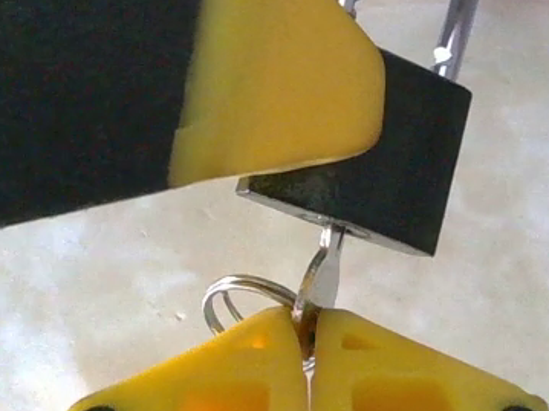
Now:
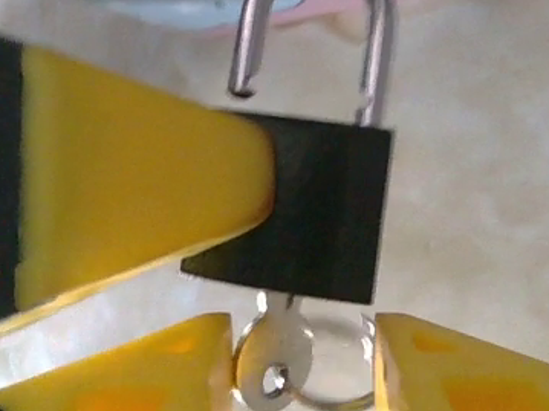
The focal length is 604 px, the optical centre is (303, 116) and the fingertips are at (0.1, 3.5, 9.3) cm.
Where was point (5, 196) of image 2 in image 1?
[179, 36]
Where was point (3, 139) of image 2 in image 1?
out of view
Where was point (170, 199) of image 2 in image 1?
[316, 99]
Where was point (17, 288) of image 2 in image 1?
[173, 158]
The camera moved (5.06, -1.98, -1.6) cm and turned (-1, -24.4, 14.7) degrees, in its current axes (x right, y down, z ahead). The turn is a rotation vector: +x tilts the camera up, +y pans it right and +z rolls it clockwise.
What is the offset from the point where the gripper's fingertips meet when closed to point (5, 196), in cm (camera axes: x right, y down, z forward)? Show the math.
In image 1: (179, 36)
Lens distortion: small
Corrected for the turn = (179, 36) rotated by (1, 24.4, -14.7) degrees = (419, 26)
Parallax in x = 419 − 5 = 414 px
Pixels from centre = 419 − 303 = 116 px
Depth = (focal length × move right − pixels from centre × move ahead) ÷ parallax = (604 × 5.06 − 116 × (-1.6)) ÷ 414 = (3056.24 − (-185.6)) ÷ 414 = 3241.84 ÷ 414 = 7.8 cm
Right of the camera = (x − centre x) × depth ÷ focal length = (5 − 303) × 7.8 ÷ 604 = -3.8 cm
Down from the camera = (y − centre y) × depth ÷ focal length = (196 − 116) × 7.8 ÷ 604 = 1.0 cm
Offset = (right, down, depth) − fingertips = (-3.8, 1.0, 7.8) − (0.1, 3.5, 9.3) = (-3.9, -2.5, -1.5) cm
If I closed now, would that point be between the fingertips? no
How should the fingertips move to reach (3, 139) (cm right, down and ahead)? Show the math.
In image 1: out of view, so can't triangulate
Depth ≈ 7.8 cm
Right of the camera = (x − centre x) × depth ÷ focal length = (3 − 303) × 7.8 ÷ 604 = -3.9 cm
Down from the camera = (y − centre y) × depth ÷ focal length = (139 − 116) × 7.8 ÷ 604 = 0.3 cm
Offset = (right, down, depth) − fingertips = (-3.9, 0.3, 7.8) − (0.1, 3.5, 9.3) = (-4.0, -3.2, -1.5) cm
If I closed now, would that point be between the fingertips? no
